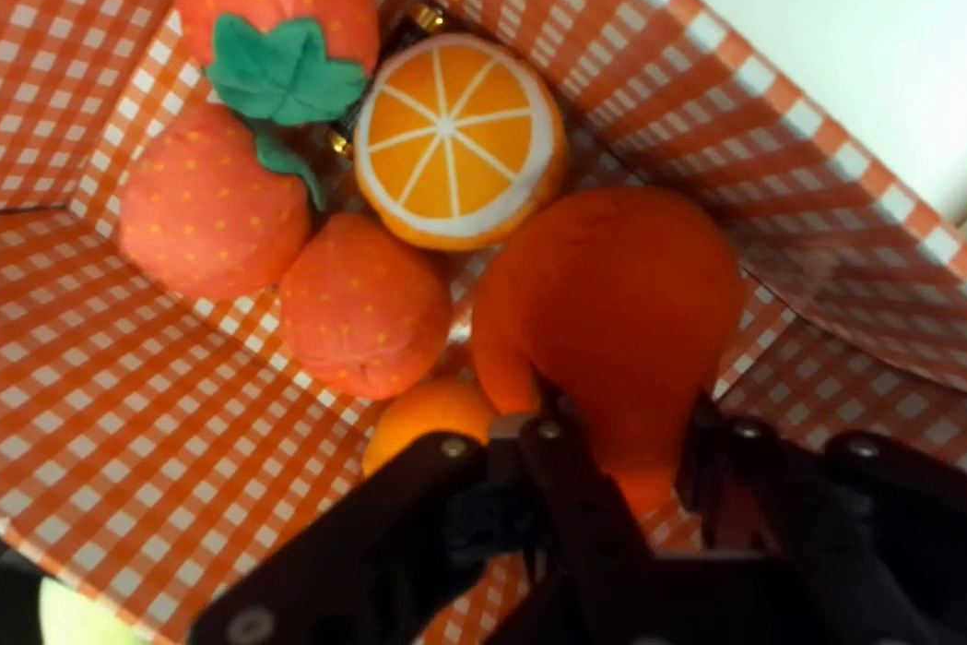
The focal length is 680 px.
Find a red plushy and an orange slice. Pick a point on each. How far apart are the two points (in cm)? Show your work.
Red plushy: pixel (617, 285), depth ≈ 13.7 cm
Orange slice: pixel (451, 137), depth ≈ 16.6 cm
Gap in the image plane ≈ 5.1 cm
Depth gap = 16.6 − 13.7 = 2.9 cm
Distance = √(gap in the image plane² + depth gap²) = √(5.1² + 2.9²) = 5.9 cm
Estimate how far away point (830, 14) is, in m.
0.191
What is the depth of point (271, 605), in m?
0.085
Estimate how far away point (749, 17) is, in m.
0.193
